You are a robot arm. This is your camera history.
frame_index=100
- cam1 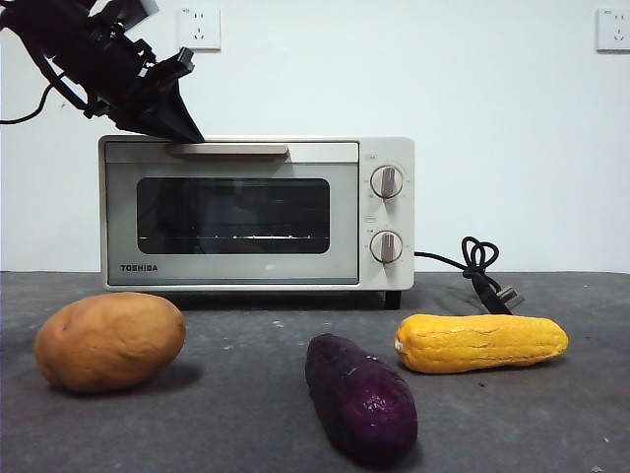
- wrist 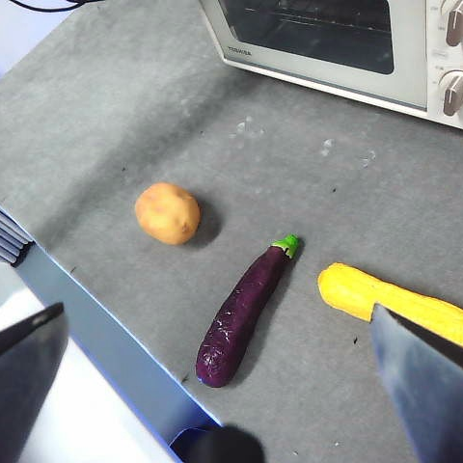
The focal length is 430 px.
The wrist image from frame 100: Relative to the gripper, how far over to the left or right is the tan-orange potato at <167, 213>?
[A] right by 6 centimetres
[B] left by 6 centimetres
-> B
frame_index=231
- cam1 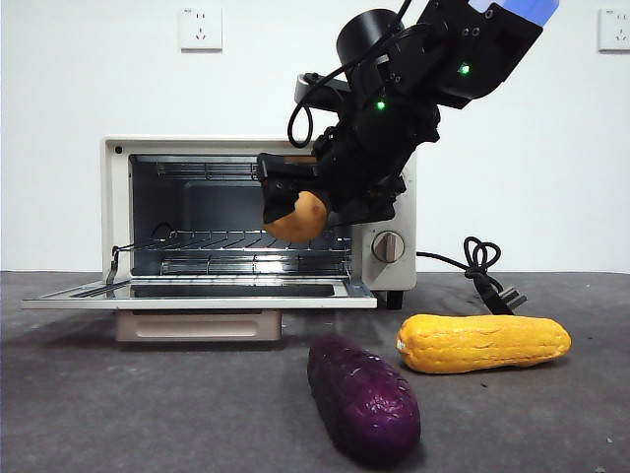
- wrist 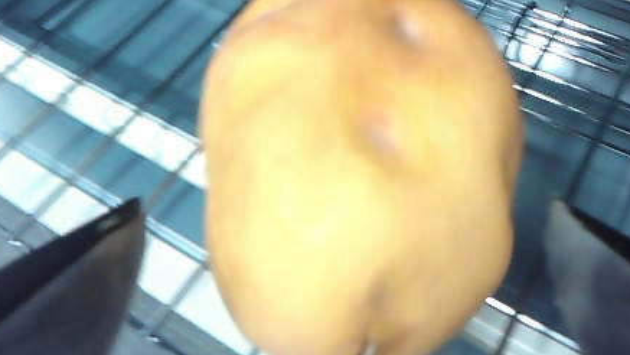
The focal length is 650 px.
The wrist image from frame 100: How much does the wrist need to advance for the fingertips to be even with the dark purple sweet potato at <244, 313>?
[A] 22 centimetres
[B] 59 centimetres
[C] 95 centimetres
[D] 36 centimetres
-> A
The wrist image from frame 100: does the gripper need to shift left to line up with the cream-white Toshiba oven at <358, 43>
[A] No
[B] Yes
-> A
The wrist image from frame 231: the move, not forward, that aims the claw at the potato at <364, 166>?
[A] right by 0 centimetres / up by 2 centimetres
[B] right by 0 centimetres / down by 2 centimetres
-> A
